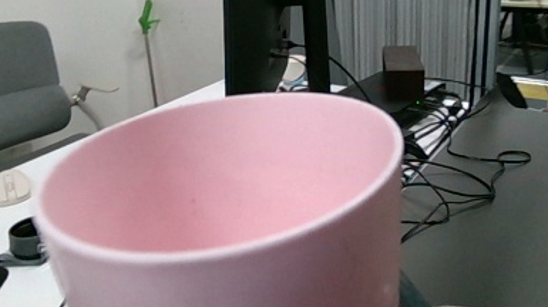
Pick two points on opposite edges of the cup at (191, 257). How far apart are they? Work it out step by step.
Actual span ~ 5.8 cm
Edge pixels: (50, 257), (399, 257)
Apparent span = 399 - 50 = 349 px
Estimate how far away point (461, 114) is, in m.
1.211
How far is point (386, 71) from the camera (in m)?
1.187
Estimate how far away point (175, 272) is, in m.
0.076
